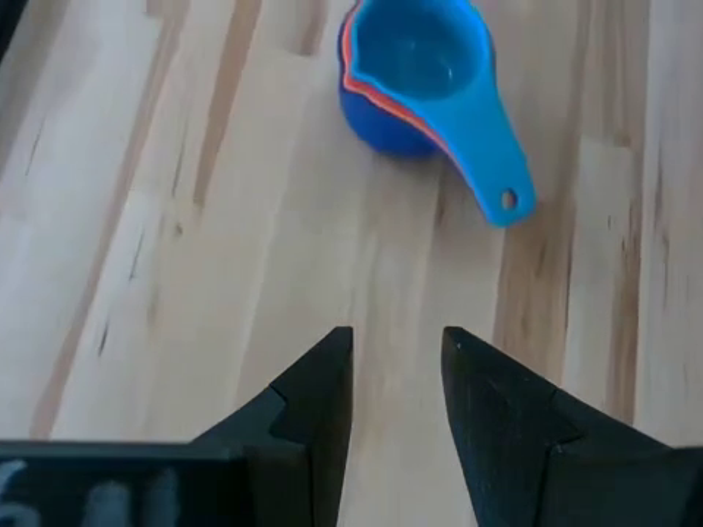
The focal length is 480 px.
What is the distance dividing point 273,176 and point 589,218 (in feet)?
0.653

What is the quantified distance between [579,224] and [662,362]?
0.313 ft

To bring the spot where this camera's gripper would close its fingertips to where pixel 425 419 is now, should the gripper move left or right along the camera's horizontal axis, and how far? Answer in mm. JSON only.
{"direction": "right", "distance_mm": 29}

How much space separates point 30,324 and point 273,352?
13.1cm

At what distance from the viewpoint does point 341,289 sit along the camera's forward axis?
273mm

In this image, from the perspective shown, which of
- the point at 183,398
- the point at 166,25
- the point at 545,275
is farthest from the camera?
the point at 166,25

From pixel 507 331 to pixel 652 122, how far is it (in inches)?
7.14

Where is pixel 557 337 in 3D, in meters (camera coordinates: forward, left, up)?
(0.276, -0.121, -0.044)

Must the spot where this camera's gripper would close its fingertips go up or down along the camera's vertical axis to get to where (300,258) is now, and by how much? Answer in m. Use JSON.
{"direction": "up", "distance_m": 0.023}

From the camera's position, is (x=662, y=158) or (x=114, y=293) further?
(x=662, y=158)

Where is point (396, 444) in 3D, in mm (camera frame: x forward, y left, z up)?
(256, -24, -98)

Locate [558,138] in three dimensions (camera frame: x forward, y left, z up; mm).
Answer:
(308, -136, 82)

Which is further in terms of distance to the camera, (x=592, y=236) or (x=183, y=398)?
(x=592, y=236)

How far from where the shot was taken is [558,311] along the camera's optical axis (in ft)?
0.918

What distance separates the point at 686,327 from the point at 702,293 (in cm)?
2.6

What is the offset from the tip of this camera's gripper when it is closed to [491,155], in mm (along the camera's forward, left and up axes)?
(126, -57, 74)

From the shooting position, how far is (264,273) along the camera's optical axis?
0.272m

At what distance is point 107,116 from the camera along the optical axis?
0.287 m

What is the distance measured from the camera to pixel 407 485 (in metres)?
0.251

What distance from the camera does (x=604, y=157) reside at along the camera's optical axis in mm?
307

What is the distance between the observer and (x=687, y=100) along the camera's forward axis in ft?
1.057

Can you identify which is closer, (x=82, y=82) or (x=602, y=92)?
(x=82, y=82)

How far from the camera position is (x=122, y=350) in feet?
0.842

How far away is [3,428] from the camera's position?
0.243 m

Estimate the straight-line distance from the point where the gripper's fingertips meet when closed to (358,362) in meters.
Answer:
0.159

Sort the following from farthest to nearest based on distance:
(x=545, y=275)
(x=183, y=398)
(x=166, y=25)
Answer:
1. (x=166, y=25)
2. (x=545, y=275)
3. (x=183, y=398)

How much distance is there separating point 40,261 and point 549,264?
294mm
